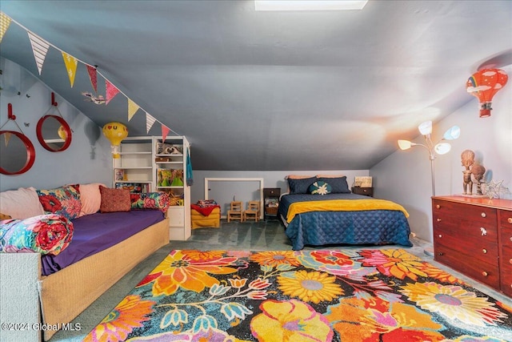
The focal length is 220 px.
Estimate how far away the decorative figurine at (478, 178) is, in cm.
233.8
